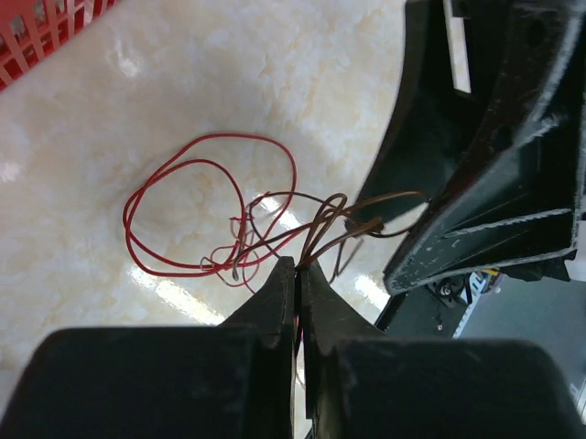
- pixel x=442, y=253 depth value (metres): 0.153
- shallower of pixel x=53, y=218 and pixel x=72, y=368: pixel x=72, y=368
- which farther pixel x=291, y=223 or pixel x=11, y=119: pixel x=291, y=223
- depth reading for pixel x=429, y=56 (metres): 0.159
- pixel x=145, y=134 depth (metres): 0.321
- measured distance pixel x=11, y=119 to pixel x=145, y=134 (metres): 0.097
